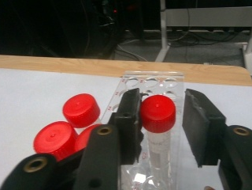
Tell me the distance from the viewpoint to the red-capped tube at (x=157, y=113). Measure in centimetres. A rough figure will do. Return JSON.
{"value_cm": 8}

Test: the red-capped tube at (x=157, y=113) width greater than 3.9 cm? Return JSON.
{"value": false}

